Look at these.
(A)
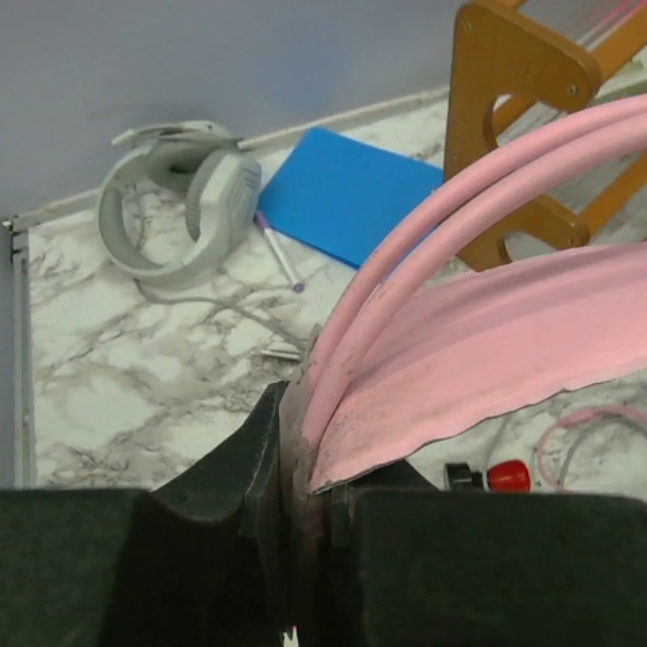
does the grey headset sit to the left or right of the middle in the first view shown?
left
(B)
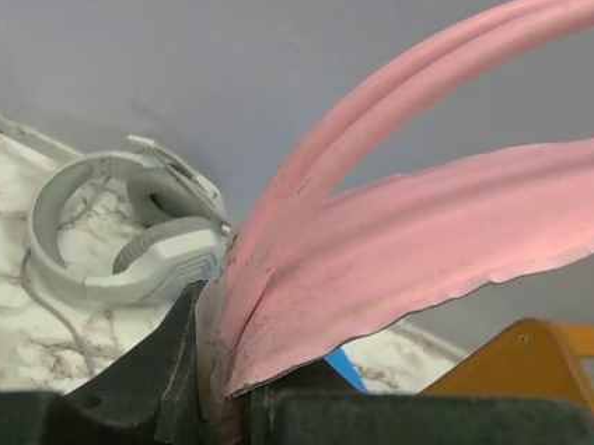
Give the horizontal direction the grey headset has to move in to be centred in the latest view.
right
